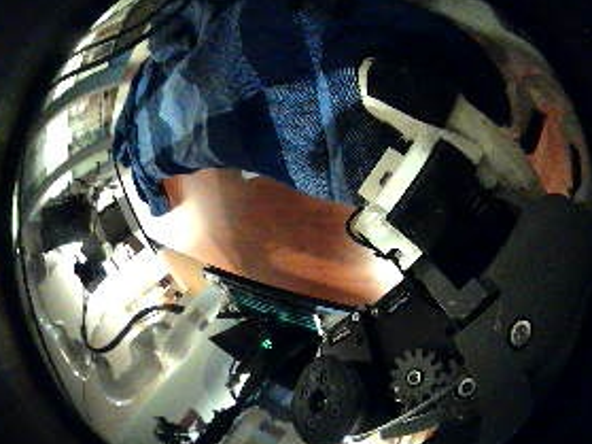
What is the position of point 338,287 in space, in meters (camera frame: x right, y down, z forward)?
(0.049, 0.077, 0.176)

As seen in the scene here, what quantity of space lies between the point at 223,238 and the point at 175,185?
133mm

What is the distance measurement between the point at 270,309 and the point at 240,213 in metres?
0.365

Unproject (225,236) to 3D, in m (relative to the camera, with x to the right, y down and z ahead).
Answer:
(-0.106, 0.022, 0.231)

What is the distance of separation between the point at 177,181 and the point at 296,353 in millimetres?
536

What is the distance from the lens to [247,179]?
0.156 metres

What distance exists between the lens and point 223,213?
204 mm

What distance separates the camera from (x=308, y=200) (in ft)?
0.448

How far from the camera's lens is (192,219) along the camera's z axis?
263 millimetres

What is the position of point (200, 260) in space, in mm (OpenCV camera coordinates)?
(-230, 90, 347)

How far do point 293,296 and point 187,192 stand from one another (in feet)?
0.990

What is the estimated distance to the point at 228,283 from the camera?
0.478m

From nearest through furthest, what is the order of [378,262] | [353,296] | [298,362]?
[378,262] < [353,296] < [298,362]

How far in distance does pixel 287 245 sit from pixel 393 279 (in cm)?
11.6

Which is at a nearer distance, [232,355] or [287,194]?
[287,194]

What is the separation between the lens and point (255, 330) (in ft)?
1.787

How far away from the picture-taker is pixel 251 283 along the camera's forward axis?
422 millimetres

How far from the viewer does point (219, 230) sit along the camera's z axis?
23.0 centimetres

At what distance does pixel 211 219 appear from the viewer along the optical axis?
229mm

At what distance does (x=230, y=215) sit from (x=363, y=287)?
0.182m

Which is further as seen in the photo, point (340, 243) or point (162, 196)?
point (162, 196)

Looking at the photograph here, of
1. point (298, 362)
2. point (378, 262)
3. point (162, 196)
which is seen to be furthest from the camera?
point (298, 362)

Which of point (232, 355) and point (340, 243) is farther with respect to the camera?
point (232, 355)
